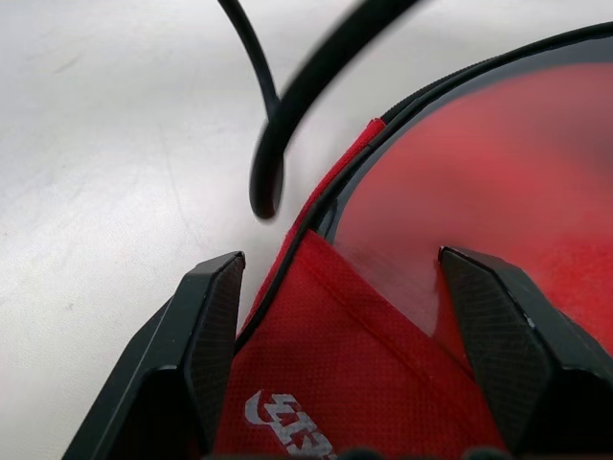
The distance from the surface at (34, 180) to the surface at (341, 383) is 15.4cm.
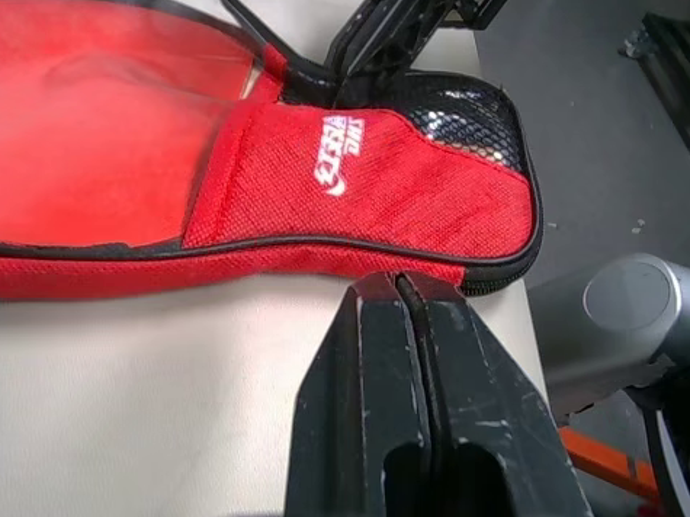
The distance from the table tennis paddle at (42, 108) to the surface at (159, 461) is 13.7cm.
